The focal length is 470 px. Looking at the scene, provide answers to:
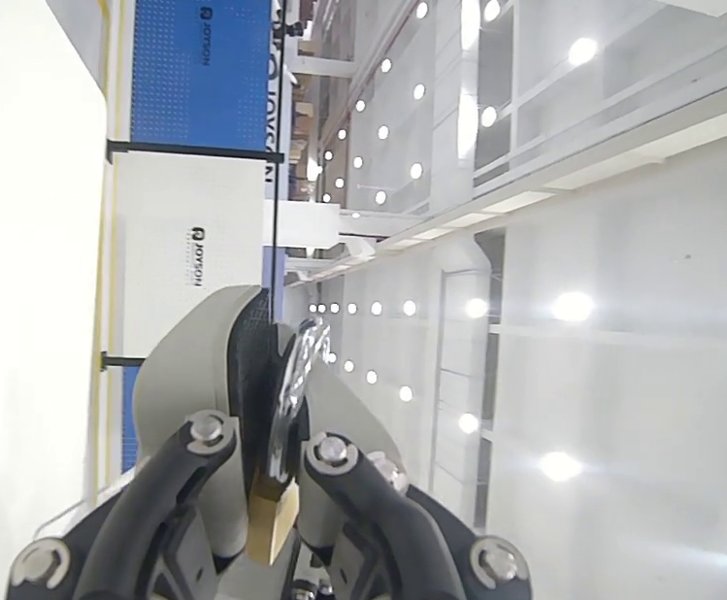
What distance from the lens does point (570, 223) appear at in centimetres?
500.2

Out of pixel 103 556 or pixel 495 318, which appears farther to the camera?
pixel 495 318

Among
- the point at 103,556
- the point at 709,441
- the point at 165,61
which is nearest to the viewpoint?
the point at 103,556

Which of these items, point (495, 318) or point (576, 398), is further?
point (495, 318)

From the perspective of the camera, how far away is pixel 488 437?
18.076 ft

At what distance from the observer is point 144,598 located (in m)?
0.059

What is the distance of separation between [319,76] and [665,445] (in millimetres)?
5982

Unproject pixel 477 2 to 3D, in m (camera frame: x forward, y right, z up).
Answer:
(5.158, 1.155, 3.059)

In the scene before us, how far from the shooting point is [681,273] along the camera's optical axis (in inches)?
163.33

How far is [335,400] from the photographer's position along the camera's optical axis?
0.109 metres

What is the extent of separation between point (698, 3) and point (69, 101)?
4830mm

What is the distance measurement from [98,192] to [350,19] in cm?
685.9

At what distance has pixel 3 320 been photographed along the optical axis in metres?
0.342

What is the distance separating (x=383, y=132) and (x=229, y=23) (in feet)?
12.925

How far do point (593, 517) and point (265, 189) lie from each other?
13.382 ft

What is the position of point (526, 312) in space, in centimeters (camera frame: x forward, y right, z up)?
(527.1, 171.1, -13.9)

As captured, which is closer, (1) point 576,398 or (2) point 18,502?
(2) point 18,502

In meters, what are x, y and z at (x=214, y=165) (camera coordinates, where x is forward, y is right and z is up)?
(3.036, -0.987, 0.899)

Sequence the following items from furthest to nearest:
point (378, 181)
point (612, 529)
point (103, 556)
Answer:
point (378, 181)
point (612, 529)
point (103, 556)

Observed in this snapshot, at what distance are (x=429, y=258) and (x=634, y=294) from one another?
101.41 inches

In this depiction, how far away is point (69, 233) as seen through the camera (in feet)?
1.605

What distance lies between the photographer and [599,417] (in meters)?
4.508

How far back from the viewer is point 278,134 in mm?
3146
